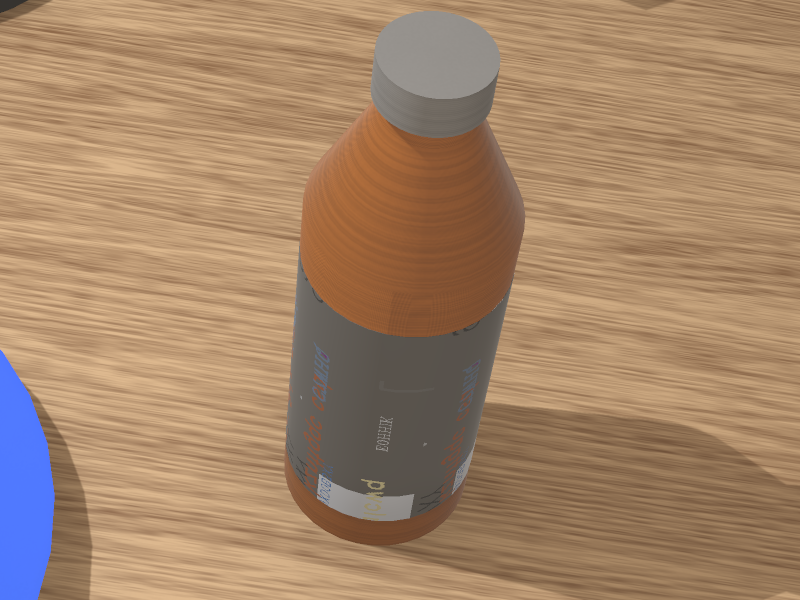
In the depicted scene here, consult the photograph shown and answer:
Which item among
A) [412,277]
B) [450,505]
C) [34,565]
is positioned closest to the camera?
[412,277]

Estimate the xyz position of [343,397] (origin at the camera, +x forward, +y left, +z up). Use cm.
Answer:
(46.9, 1.6, -2.7)

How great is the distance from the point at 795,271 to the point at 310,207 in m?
0.241

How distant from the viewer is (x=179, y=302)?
576mm

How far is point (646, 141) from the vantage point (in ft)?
2.115

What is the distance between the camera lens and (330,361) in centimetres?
46.1

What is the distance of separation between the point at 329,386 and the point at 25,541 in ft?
0.338

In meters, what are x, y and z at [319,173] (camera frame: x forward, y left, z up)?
(0.438, 0.021, 0.033)

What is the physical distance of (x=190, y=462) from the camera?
537 millimetres

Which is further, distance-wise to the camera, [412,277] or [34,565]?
[34,565]

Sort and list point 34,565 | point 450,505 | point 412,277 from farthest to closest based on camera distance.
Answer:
point 450,505 > point 34,565 > point 412,277

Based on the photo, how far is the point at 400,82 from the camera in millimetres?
394

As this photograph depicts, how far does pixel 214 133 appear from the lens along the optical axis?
2.055ft

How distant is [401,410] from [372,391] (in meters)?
0.011

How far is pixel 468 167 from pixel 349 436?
4.04 inches

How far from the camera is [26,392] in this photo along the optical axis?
0.521 meters

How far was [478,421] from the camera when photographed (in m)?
0.503

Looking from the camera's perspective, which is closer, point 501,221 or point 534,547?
point 501,221

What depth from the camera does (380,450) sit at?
483 mm

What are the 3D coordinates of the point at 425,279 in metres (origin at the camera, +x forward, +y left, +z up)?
(0.425, -0.006, 0.005)

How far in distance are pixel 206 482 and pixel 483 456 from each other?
0.090 meters

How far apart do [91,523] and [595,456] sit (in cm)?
16.3
